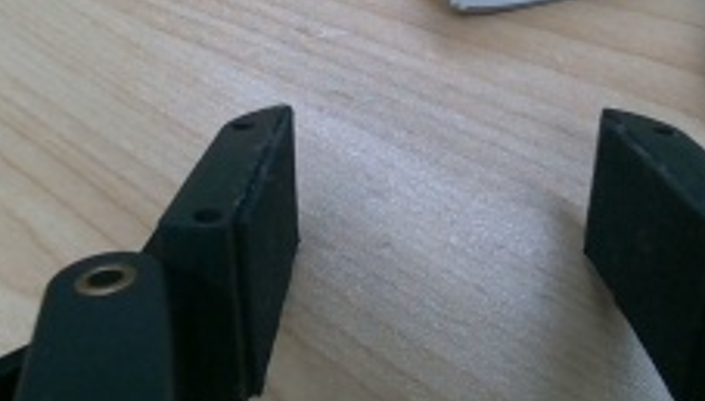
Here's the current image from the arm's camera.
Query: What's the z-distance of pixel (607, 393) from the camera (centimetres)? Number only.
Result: 9.9
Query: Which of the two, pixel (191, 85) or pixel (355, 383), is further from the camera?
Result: pixel (191, 85)
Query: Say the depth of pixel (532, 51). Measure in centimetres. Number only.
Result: 12.4
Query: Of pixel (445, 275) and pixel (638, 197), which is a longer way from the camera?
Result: pixel (445, 275)
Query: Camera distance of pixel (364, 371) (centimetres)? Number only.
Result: 10.2
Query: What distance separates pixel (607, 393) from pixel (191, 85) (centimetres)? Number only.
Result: 8.6
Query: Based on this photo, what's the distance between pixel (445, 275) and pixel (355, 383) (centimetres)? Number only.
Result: 2.1
